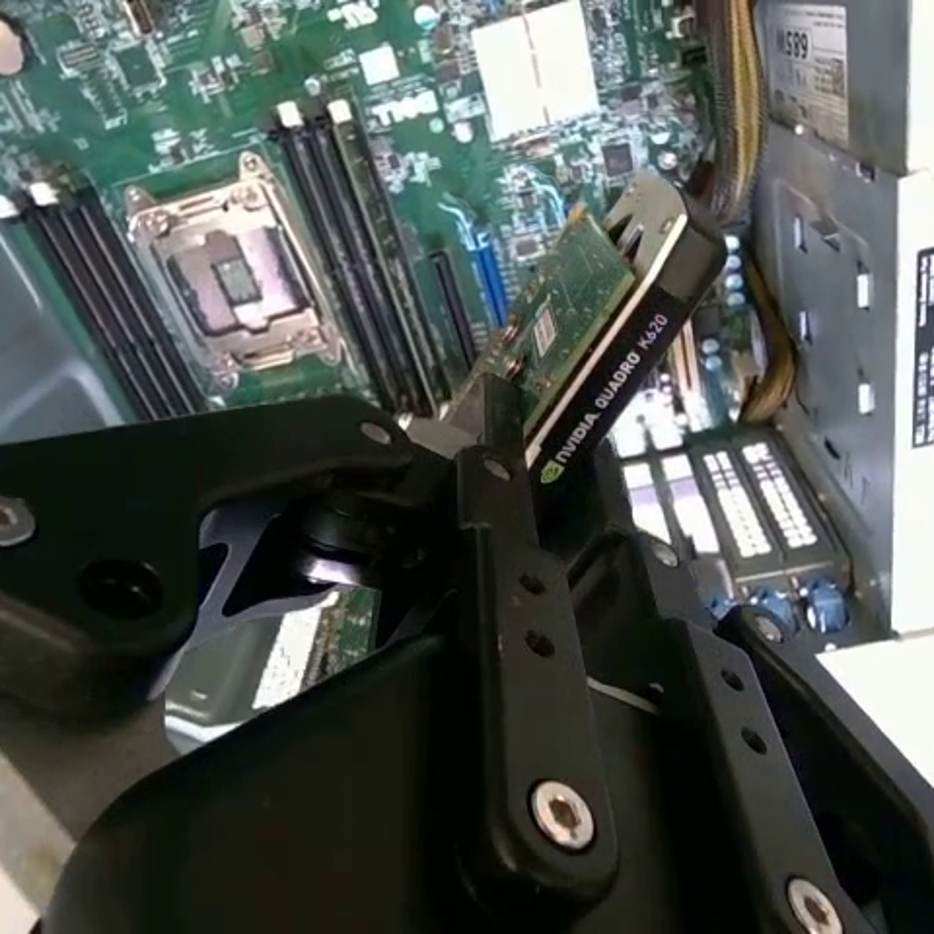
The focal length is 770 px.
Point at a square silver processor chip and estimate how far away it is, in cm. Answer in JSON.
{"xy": [224, 251], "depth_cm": 35.0}
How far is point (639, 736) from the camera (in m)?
0.08
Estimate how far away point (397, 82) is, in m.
0.32
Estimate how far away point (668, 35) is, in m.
0.30
